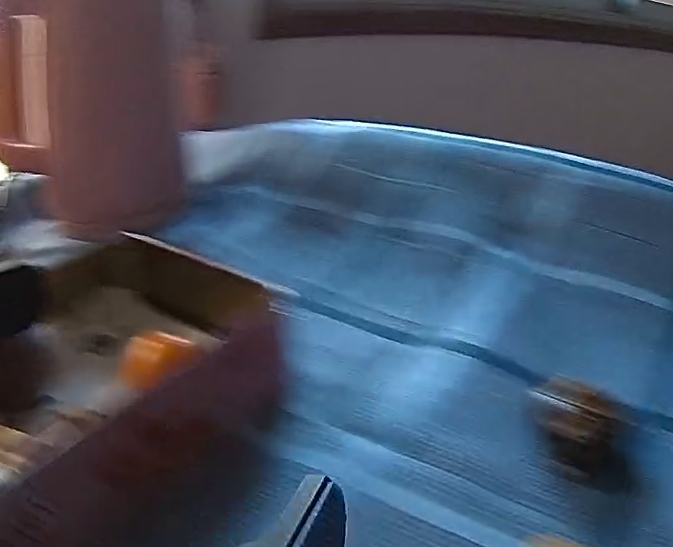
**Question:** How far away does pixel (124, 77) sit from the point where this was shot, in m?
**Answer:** 0.458 m

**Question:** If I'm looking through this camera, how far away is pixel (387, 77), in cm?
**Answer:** 135.1 cm

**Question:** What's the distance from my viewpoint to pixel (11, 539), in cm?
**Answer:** 18.1 cm

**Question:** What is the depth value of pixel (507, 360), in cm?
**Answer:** 29.9 cm

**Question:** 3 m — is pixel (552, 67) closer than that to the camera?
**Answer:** Yes

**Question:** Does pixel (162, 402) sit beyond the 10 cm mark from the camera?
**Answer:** Yes

